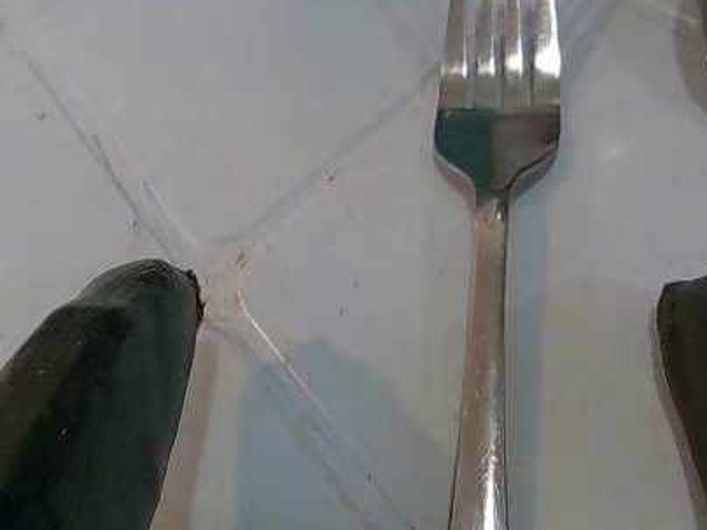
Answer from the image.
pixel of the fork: x=492, y=296
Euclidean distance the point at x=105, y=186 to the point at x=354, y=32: 0.060 meters
